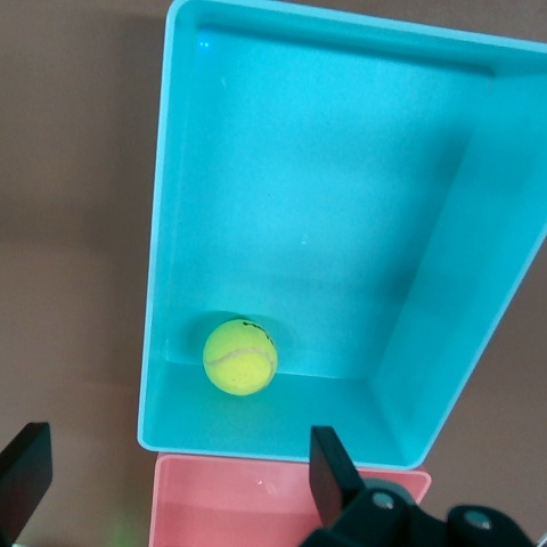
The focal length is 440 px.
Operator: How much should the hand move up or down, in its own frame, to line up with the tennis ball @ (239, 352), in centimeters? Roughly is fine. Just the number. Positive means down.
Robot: 3
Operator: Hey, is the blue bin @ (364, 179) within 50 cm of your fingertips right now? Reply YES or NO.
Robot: YES
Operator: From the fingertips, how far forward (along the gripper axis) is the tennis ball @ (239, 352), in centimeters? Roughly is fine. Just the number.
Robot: 20
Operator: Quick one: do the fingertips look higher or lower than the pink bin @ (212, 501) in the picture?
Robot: higher
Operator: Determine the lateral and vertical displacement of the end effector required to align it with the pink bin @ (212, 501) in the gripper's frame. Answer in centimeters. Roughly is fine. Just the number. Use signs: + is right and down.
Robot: 1, 26
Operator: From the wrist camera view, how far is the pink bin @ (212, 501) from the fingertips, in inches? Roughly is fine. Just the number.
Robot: 17
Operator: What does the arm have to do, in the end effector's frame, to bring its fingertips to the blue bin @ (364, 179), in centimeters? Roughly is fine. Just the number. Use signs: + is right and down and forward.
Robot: 13, -11, 20
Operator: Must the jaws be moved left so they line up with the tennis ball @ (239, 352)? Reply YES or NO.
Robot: NO
